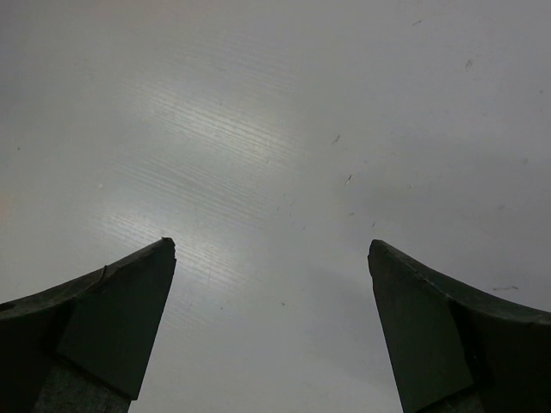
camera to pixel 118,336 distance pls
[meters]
It's about 0.100 m away.
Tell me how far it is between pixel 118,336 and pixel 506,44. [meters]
~0.324 m
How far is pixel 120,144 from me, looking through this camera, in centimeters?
I'd estimate 33.0 cm.
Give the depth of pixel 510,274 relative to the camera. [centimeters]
It's roughly 26.4 cm from the lens.
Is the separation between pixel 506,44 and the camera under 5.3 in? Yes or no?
no
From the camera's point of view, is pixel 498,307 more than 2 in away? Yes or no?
yes
